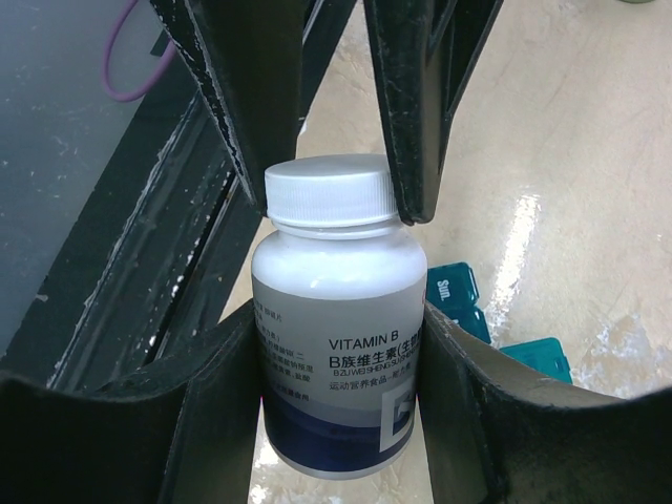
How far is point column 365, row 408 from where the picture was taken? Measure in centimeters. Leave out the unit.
11.0
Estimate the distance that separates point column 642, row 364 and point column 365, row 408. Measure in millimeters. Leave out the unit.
233
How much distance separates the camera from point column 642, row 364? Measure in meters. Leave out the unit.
0.255
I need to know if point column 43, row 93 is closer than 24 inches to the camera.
yes
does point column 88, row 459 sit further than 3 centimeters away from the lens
yes
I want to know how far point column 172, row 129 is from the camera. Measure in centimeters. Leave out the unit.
35.1
